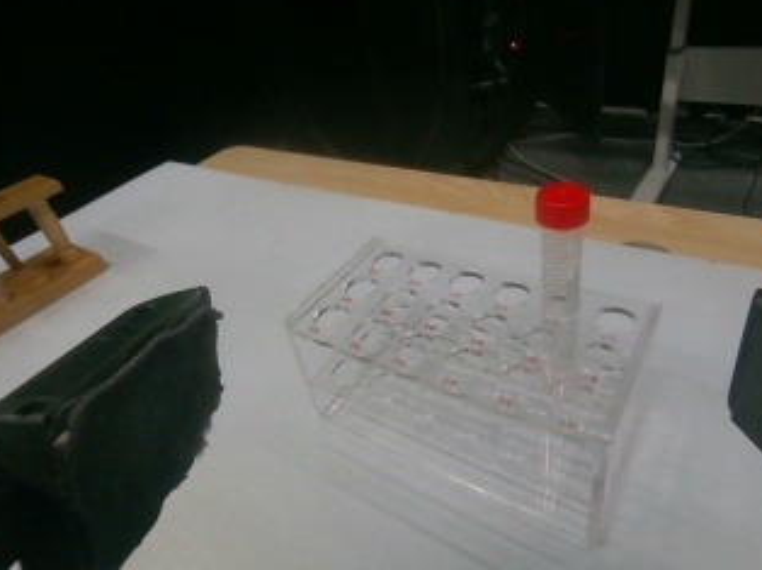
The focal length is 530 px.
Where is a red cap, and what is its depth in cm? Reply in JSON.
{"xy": [564, 197], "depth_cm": 20.2}
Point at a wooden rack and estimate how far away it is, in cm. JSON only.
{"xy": [42, 277], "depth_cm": 43.3}
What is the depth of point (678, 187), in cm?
159.4
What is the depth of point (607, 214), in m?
0.455
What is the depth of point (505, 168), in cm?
188.2
